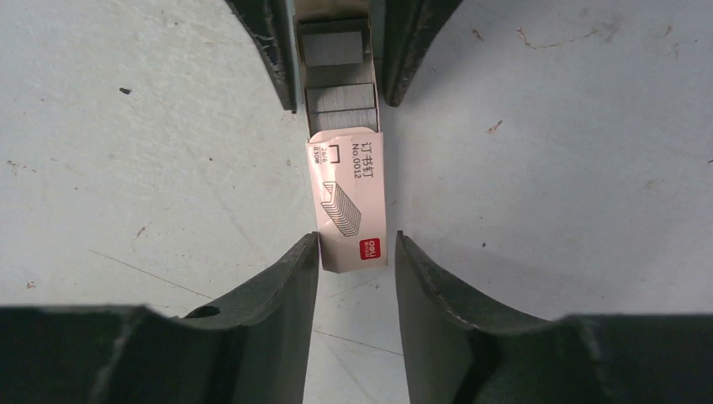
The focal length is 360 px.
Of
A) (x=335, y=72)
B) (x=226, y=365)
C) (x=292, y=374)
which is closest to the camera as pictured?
(x=226, y=365)

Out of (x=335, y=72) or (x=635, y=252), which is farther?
(x=635, y=252)

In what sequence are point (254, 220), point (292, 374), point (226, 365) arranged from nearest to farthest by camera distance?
point (226, 365) → point (292, 374) → point (254, 220)

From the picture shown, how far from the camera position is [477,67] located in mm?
147

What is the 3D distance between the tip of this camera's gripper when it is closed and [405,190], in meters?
0.033

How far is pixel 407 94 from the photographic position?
0.150 metres

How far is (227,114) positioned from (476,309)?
12.4 cm

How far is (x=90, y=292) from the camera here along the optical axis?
0.570ft

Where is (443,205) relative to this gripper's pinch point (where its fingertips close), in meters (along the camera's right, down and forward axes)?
(0.039, -0.015, 0.013)

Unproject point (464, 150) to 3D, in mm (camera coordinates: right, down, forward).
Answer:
(45, -22, 156)

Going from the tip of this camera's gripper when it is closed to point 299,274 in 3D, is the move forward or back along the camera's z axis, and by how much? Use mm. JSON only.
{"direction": "back", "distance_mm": 47}

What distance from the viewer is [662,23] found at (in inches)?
5.62

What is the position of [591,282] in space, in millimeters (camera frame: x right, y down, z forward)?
(112, 39, 173)

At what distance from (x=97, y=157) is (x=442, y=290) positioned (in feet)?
0.511

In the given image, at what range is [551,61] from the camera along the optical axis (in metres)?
0.146

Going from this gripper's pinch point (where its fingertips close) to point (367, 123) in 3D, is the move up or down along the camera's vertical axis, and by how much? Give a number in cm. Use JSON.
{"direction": "up", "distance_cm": 4.8}

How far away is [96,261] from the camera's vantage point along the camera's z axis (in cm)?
16.9

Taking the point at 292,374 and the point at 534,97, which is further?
the point at 534,97

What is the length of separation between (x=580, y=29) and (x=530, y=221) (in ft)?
0.267

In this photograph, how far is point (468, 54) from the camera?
146 mm

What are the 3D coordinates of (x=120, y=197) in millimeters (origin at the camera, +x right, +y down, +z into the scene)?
(-107, -2, 161)

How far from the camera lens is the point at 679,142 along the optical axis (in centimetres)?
15.5

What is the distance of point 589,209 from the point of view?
0.537 feet

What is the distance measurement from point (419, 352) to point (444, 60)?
4.40 inches

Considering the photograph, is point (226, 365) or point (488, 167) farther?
point (488, 167)

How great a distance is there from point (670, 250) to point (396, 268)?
13.5 cm
